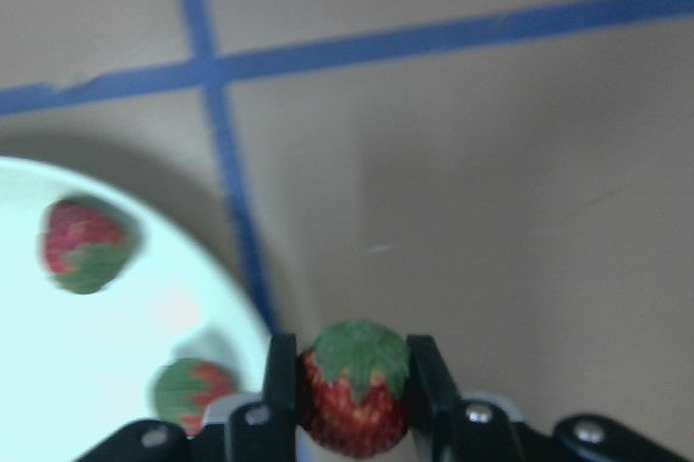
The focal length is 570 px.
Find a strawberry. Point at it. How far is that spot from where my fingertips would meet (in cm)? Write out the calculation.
Where the fingertips would meet: at (353, 373), depth ≈ 15.9 cm
Strawberry: at (355, 364), depth ≈ 13.5 cm
Forward = object depth − fingertip depth = 13.5 − 15.9 = -2.4 cm
Right of the fingertips ≈ -0.1 cm
Down from the fingertips ≈ -0.8 cm
Distance = √(forward² + right² + down²) = √((-2.4)² + (-0.1)² + (-0.8)²) = 2.5 cm
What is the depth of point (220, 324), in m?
0.217
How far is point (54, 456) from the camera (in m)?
0.259
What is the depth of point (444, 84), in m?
0.187
